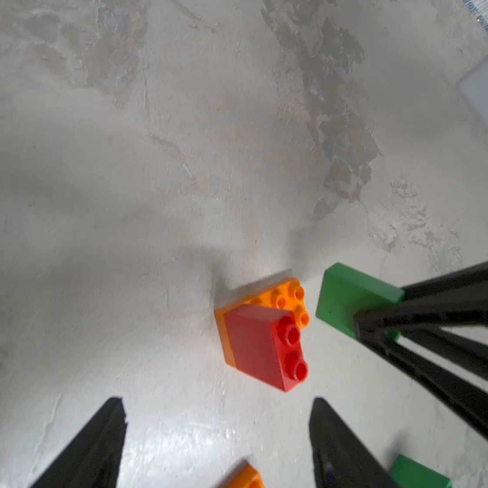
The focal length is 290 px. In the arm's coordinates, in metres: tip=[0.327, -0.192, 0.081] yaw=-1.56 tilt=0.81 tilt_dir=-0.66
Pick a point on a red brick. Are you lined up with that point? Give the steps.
Red brick: pixel (260, 345)
Spot straight below the gripper: (153, 371)
Offset right in the image ≈ 0.042 m
Offset up in the image ≈ 0.013 m
Image right, in the arm's axes = (cos(yaw), sin(yaw)) = (cos(-1.56), sin(-1.56)) = (0.011, -1.000)
Image up, in the arm's axes = (-sin(yaw), cos(yaw)) = (1.000, 0.011)
Move = offset right * image right + offset up * image up = 0.042 * (0.011, -1.000) + 0.013 * (1.000, 0.011) = (0.013, -0.042) m
New position = tip + move = (0.327, -0.192) + (0.013, -0.042) = (0.340, -0.234) m
Length of the move = sqrt(0.013^2 + (-0.042)^2) = 0.044 m
Lined up (within 0.02 m)? 0.044 >= 0.02, so no
